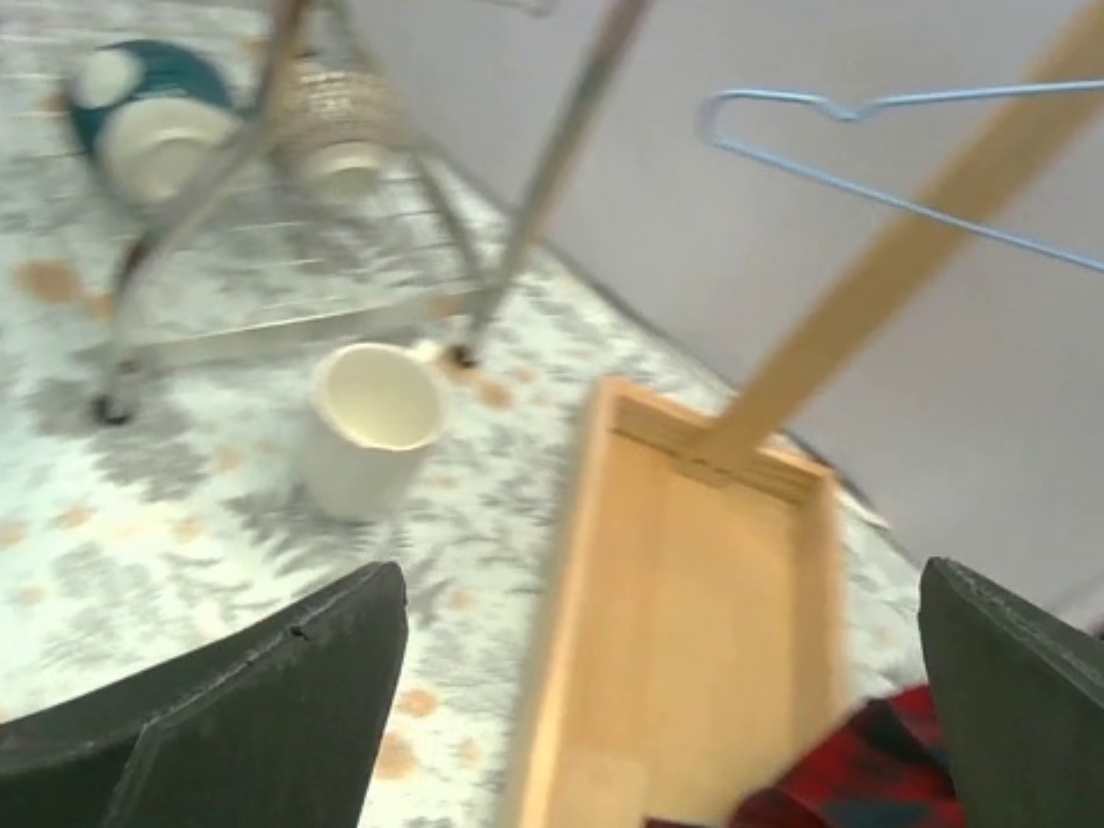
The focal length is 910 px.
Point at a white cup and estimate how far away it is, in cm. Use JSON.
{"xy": [379, 402], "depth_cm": 58.1}
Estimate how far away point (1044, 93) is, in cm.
50.9
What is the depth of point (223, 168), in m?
0.465
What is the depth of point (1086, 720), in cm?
8.9
